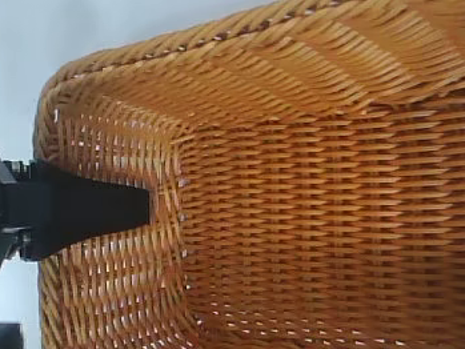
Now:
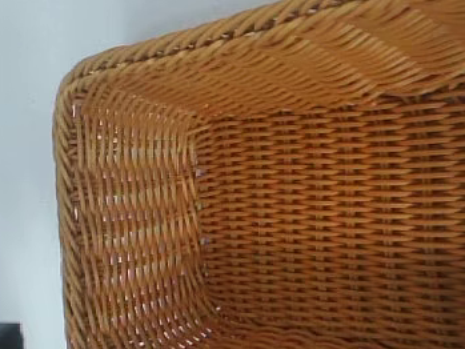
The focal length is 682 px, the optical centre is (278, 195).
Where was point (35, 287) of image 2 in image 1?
[6, 302]
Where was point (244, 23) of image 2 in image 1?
[238, 24]
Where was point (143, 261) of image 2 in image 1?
[123, 273]
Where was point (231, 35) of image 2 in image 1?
[223, 37]
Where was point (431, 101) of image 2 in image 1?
[421, 109]
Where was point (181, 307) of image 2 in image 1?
[161, 320]
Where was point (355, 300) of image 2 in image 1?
[342, 310]
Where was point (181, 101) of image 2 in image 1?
[167, 109]
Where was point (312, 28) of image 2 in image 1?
[307, 29]
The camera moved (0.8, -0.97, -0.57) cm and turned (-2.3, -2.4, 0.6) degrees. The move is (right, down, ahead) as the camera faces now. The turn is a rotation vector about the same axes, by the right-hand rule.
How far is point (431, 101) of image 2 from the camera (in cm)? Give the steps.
Same point in image 1: (421, 109)
Lens distortion: small
With the camera's turn undone = (421, 109) rotated by (2.3, 2.4, -0.6) degrees = (451, 78)
Disparity in y = 78 - 101 = -23 px
Pixels from centre = 78 - 195 = -117 px
Depth = (focal length · move down - pixels from centre · move ahead) / disparity = (682 · (-0.97) - (-117) · (-0.57)) / (-23) = (-661.54 - 66.69) / (-23) = -728.23 / (-23) = 31.7 cm
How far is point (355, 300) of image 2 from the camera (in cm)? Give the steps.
Same point in image 1: (342, 310)
Lens distortion: small
With the camera's turn undone = (342, 310) rotated by (2.3, 2.4, -0.6) degrees = (372, 282)
Disparity in y = 282 - 300 = -18 px
Pixels from centre = 282 - 195 = 87 px
Depth = (focal length · move down - pixels from centre · move ahead) / disparity = (682 · (-0.97) - 87 · (-0.57)) / (-18) = (-661.54 - (-49.59)) / (-18) = -611.95 / (-18) = 34.0 cm
